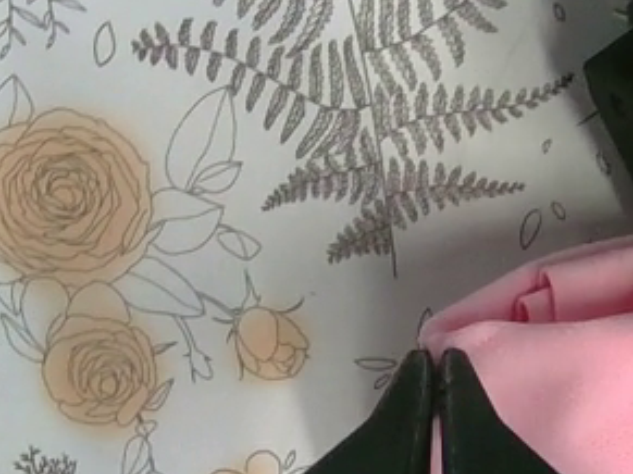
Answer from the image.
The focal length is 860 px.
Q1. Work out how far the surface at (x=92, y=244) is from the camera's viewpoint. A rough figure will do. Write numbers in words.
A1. Twenty centimetres.

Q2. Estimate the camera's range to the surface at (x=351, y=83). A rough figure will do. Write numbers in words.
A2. Twenty centimetres.

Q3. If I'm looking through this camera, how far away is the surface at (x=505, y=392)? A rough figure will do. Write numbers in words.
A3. Seventeen centimetres.

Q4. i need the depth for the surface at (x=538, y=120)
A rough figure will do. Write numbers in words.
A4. Twenty centimetres.

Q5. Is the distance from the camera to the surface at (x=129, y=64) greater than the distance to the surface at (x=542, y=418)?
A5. Yes.

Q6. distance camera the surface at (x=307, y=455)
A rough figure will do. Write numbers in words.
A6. Twenty-one centimetres.

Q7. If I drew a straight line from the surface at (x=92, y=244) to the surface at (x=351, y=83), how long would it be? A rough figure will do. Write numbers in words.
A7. Seven centimetres.

